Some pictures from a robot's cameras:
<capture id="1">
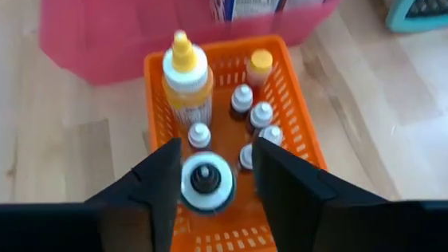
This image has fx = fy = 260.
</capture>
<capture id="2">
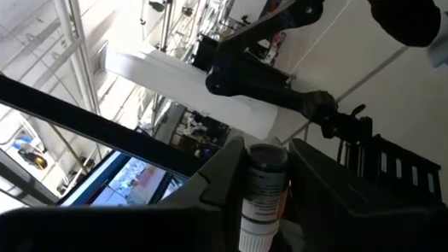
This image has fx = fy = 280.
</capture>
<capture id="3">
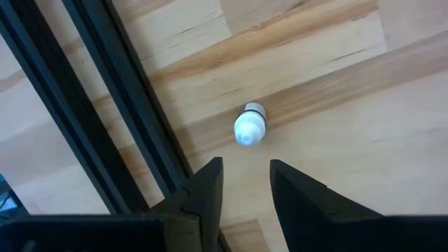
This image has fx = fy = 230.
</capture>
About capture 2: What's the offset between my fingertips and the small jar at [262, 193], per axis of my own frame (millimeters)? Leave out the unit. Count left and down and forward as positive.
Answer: (+3, +8, -17)
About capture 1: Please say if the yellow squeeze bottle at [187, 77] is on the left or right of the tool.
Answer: left
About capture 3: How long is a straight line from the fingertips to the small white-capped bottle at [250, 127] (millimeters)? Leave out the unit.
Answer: 23
